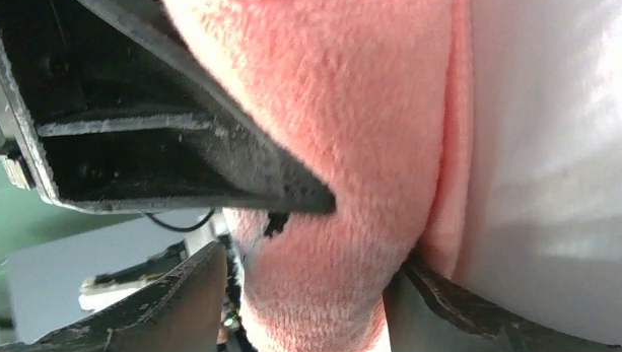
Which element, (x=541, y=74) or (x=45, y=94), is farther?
(x=45, y=94)

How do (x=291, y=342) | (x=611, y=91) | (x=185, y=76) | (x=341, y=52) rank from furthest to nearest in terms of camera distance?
(x=291, y=342), (x=185, y=76), (x=341, y=52), (x=611, y=91)

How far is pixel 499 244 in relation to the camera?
0.093 meters

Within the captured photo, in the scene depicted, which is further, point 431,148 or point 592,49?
point 431,148

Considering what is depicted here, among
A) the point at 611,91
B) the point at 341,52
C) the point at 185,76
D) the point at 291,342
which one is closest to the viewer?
the point at 611,91

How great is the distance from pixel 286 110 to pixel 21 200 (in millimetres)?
1977

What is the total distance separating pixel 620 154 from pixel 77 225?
7.452 feet

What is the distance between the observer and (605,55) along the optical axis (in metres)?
0.061

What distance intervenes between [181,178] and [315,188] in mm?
40

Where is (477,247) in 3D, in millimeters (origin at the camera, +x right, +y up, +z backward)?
(39, -17, -101)

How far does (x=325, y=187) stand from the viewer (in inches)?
3.88

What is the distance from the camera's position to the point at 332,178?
9.6 cm

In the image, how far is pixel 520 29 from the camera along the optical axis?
0.074 meters

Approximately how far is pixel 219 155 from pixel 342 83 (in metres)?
0.039

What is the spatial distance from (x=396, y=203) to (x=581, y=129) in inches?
1.66

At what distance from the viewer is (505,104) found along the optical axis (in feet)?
0.267

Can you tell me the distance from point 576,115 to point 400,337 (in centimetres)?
7.5

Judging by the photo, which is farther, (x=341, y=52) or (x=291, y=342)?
(x=291, y=342)

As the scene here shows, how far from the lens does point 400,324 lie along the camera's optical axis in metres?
0.117

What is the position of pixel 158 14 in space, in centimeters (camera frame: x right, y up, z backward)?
(-3.4, 3.6, -10.0)

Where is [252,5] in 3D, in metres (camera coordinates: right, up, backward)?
(-0.011, 0.031, -0.081)

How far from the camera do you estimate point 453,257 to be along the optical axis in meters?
0.111

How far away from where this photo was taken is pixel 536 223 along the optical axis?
8.1 centimetres
